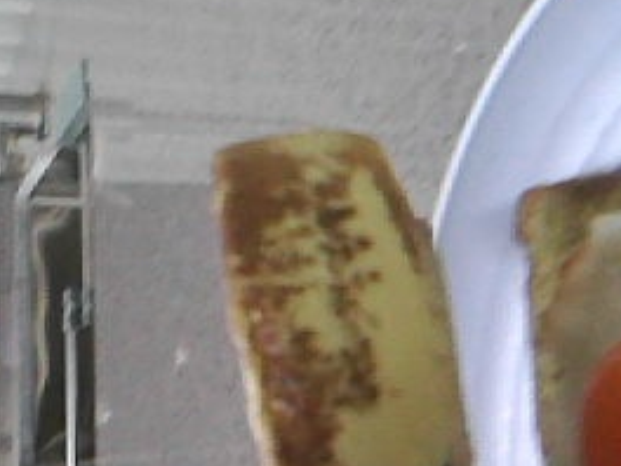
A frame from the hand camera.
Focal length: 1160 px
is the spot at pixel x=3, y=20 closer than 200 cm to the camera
Yes.
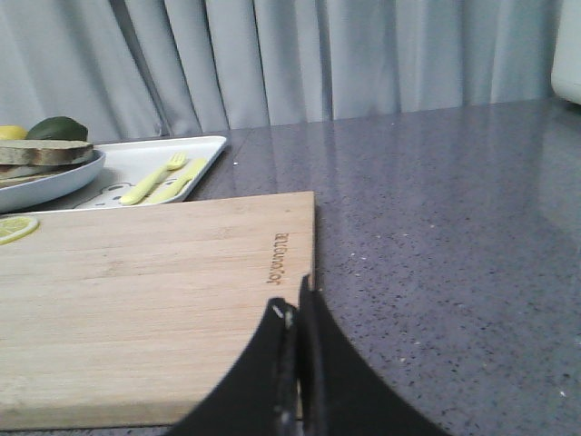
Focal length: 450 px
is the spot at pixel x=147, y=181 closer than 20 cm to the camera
No.
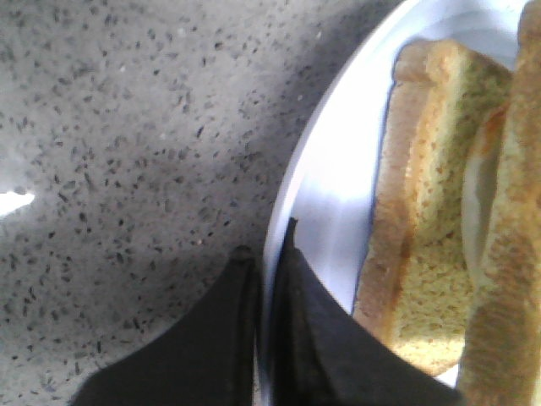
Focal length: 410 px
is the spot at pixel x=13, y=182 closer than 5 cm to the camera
No.
